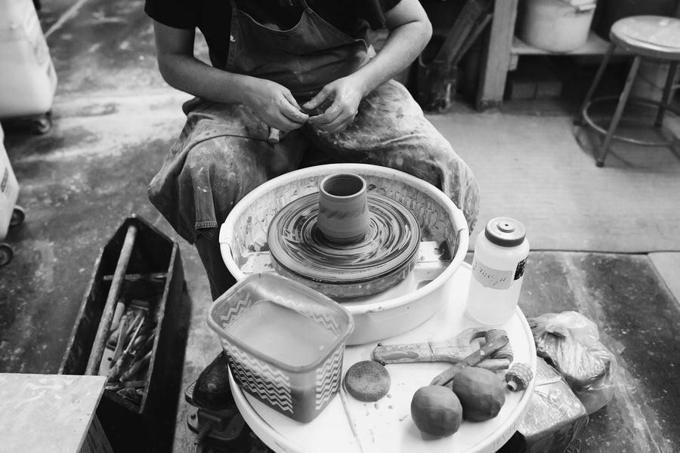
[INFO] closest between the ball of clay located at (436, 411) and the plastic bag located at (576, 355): the ball of clay
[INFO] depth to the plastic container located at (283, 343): 1.3 meters
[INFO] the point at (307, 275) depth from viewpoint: 1.4 meters
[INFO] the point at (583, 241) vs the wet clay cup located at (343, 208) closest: the wet clay cup located at (343, 208)
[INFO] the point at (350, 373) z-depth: 1.3 meters
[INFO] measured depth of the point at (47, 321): 2.0 meters
